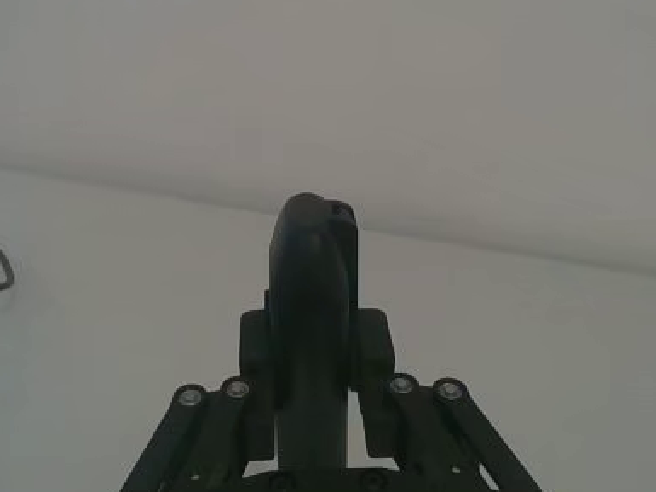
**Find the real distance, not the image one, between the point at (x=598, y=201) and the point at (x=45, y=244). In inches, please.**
Roughly 17.1 inches.

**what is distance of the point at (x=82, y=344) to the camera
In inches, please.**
Roughly 16.0 inches.

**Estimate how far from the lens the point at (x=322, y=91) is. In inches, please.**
Roughly 21.5 inches.

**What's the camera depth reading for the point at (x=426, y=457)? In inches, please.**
Roughly 5.4 inches.

